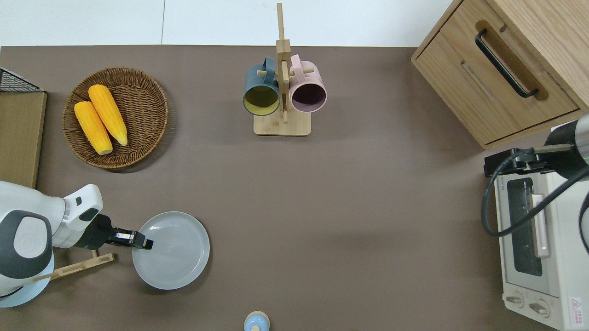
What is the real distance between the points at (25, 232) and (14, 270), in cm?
5.7
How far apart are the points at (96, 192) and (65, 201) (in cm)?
5.4
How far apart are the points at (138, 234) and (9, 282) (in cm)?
23.7
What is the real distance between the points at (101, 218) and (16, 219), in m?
0.169
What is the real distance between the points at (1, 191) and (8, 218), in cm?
5.0
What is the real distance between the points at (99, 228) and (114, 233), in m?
0.033
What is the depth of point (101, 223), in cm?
64.8
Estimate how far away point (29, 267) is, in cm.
48.3
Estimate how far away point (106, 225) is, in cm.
65.6
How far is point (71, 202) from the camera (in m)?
0.607
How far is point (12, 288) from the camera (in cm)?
49.1
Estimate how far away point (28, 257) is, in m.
0.482
